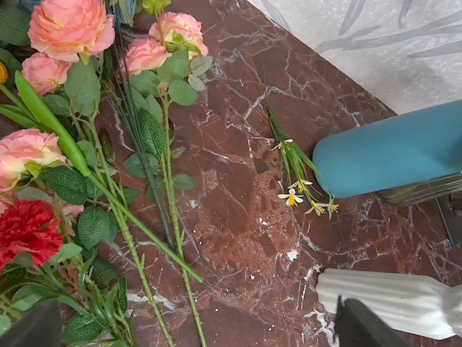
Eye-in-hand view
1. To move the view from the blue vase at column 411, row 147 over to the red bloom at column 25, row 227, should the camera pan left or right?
Left
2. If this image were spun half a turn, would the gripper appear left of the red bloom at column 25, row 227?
Yes
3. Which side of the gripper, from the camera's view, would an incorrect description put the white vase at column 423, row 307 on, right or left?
Left
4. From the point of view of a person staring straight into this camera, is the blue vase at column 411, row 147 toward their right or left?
Left
